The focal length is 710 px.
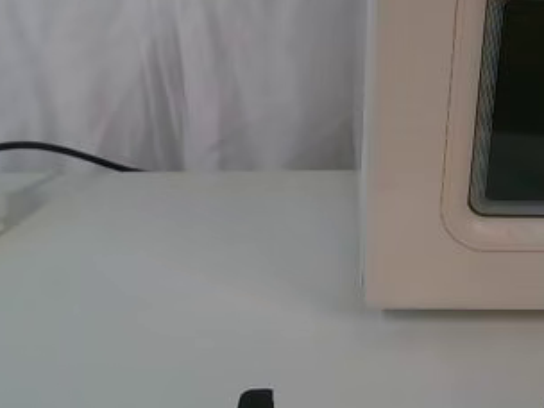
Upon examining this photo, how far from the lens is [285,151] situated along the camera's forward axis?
2.306 feet

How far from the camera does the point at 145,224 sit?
0.543m

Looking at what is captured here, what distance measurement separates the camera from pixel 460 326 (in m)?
0.401

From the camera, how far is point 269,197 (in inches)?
23.01

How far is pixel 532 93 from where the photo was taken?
0.343 meters

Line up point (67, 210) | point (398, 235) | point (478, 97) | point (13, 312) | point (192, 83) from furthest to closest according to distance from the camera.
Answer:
point (192, 83)
point (67, 210)
point (13, 312)
point (398, 235)
point (478, 97)

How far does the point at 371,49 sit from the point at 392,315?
16.2cm

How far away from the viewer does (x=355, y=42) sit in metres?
0.656

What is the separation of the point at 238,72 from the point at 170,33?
71 millimetres

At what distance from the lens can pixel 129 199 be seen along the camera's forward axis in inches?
23.30

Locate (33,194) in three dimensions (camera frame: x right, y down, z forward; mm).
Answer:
(-190, -9, 603)

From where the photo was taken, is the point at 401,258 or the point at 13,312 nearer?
the point at 401,258

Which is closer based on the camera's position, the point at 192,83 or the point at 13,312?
the point at 13,312

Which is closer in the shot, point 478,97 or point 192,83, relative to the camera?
point 478,97

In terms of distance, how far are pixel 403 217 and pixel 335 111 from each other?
32.6cm

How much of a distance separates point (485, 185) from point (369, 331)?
0.106 meters

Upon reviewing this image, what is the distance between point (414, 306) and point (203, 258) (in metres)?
0.158

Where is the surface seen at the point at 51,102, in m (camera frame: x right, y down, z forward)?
(-0.204, -0.096, 0.694)

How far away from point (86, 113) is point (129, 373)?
374 millimetres

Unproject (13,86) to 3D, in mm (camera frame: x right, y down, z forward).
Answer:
(-236, -109, 689)

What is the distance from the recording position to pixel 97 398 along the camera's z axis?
363mm

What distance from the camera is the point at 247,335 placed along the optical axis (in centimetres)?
40.4

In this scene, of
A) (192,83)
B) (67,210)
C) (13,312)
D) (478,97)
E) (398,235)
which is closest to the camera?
(478,97)
